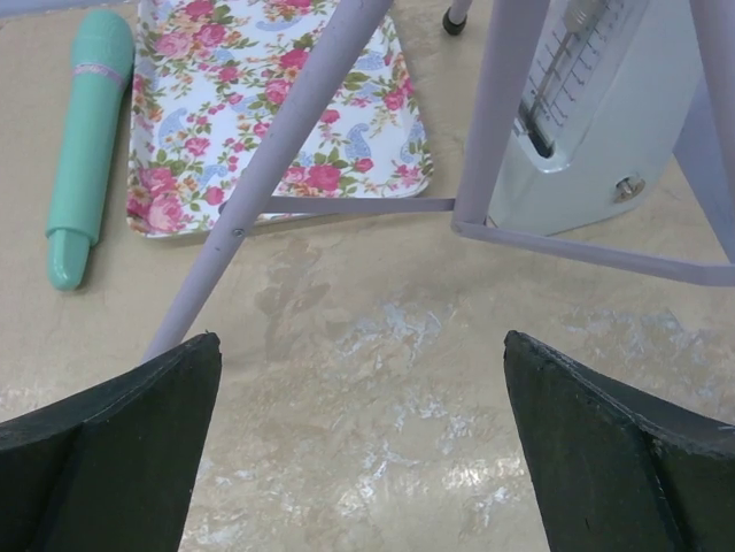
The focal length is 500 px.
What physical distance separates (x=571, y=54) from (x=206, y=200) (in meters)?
0.25

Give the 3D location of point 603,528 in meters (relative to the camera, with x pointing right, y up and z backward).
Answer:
(0.042, -0.045, -0.088)

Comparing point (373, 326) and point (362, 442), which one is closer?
point (362, 442)

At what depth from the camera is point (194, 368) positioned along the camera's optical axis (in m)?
0.13

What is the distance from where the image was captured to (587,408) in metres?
0.09

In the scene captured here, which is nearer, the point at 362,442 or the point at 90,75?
the point at 362,442

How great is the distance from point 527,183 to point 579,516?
0.23 m

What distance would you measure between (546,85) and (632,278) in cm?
13.6

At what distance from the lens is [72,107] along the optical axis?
36.0 cm

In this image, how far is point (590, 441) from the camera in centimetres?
9.2

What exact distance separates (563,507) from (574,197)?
241mm

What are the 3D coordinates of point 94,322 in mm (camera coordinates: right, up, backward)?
(-176, -30, -319)

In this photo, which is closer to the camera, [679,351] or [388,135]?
[679,351]

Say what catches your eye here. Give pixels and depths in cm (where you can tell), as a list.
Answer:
- floral tray [270, 104]
- teal tube [86, 150]: 34.5 cm

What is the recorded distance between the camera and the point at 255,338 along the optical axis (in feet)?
1.02

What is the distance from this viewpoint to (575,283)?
320 millimetres

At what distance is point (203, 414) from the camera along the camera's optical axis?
5.23 inches

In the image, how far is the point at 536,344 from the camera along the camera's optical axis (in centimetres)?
12.8
